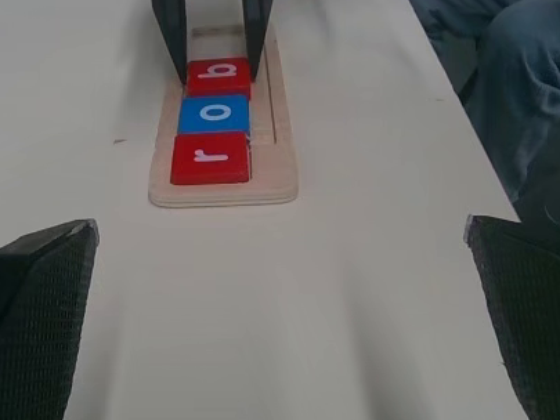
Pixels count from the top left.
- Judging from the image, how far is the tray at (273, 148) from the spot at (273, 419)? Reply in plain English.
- roughly 12.4 cm
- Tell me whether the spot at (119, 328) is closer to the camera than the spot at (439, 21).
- yes
